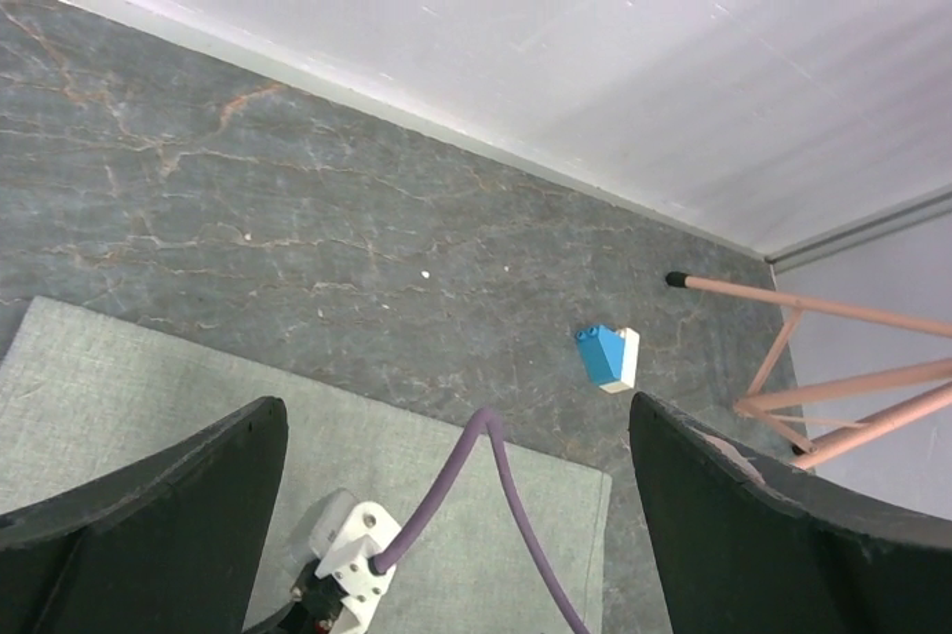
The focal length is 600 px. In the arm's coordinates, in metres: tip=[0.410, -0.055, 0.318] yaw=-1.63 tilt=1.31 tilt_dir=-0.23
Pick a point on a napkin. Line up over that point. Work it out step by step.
Napkin: pixel (104, 400)
Spot straight below the gripper: (204, 507)
Gap right in the image ≈ -0.069 m
Gap up in the image ≈ 0.061 m
Image right, in the arm's axes = (cos(yaw), sin(yaw)) = (cos(-1.63), sin(-1.63)) = (-0.059, -0.998)
Image up, in the arm's axes = (-sin(yaw), cos(yaw)) = (0.998, -0.059)
Move = gap right · image right + gap up · image up = -0.069 · (-0.059, -0.998) + 0.061 · (0.998, -0.059) = (0.065, 0.065) m
Target = tip + move = (0.410, -0.055) + (0.065, 0.065) = (0.475, 0.010) m
Distance to move = √(0.065² + 0.065²) = 0.092 m
Lined up already (within 0.02 m)? 0.092 ≥ 0.02, so no
